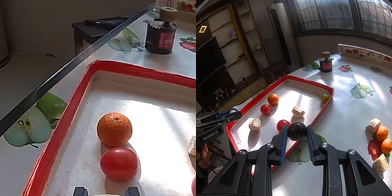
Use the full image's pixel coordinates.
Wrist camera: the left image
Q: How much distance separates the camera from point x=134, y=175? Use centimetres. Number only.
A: 19.7
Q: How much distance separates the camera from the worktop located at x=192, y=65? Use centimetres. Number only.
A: 41.5
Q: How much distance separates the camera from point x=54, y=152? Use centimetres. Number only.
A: 20.6
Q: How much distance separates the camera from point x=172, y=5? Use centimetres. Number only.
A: 58.3
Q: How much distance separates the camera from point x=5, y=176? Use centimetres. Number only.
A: 20.0
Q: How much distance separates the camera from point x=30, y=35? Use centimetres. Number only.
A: 197.1
